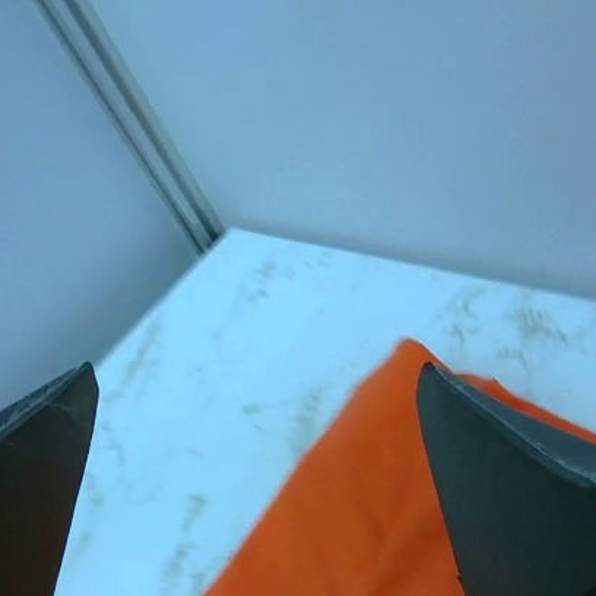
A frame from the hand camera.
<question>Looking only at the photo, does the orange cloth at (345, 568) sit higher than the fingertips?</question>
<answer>no</answer>
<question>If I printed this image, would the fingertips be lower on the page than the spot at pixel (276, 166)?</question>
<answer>yes</answer>
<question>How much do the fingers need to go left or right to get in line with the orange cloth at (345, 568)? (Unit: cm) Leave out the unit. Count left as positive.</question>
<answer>-4</answer>
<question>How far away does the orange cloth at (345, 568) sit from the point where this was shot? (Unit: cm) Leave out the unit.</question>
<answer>29</answer>
